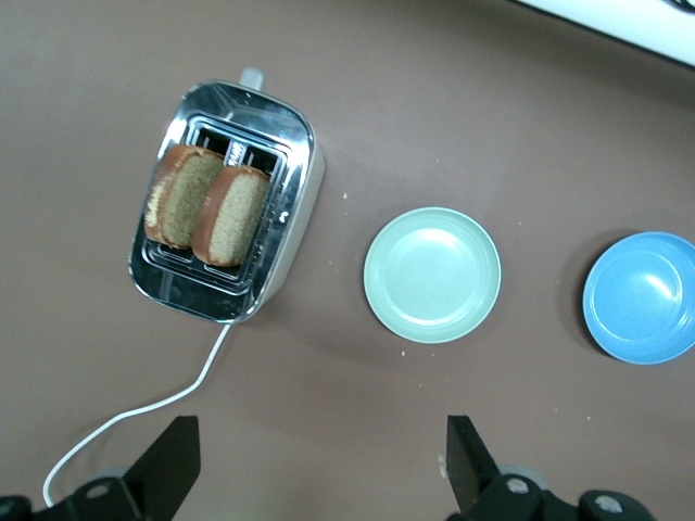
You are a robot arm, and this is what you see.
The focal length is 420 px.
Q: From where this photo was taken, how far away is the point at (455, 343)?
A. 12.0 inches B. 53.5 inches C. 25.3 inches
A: C.
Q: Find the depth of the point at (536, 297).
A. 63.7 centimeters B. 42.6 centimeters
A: A.
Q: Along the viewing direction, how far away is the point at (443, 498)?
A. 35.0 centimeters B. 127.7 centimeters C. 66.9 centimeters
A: C.
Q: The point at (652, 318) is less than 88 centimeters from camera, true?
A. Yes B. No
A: A.
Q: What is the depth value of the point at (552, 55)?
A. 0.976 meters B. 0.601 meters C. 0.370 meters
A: B.
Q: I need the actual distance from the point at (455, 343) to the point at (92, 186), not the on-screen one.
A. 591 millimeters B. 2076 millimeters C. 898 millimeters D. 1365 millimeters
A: A.
